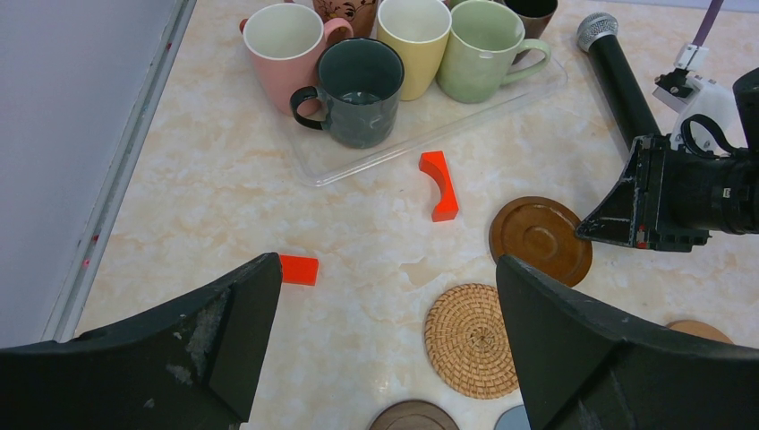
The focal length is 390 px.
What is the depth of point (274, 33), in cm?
41.7
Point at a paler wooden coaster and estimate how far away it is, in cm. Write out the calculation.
Location: (533, 226)
Edge pixels: (494, 220), (592, 254)
Size in the image = √((592 - 494)² + (254 - 220)²) = 104 px
Real size ≈ 11.0 cm
Distance from the camera = focal length × real size / size in the image = 390 × 11.0 / 104 = 41.2 cm
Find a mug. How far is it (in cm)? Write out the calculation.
Location: (359, 66)
Edge pixels: (331, 134), (375, 40)
Size in the image = √((375 - 331)² + (134 - 40)²) = 104 px
Real size ≈ 11.1 cm
Distance from the camera = focal length × real size / size in the image = 390 × 11.1 / 104 = 41.6 cm
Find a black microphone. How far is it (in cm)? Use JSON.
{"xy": [596, 30], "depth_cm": 51.8}
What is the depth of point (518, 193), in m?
0.448
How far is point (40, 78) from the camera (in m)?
0.380
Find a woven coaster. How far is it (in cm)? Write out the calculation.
Location: (464, 329)
Edge pixels: (453, 288), (480, 397)
Size in the image = √((480 - 453)² + (397 - 288)²) = 112 px
Real size ≈ 10.3 cm
Distance from the camera = focal length × real size / size in the image = 390 × 10.3 / 112 = 35.9 cm
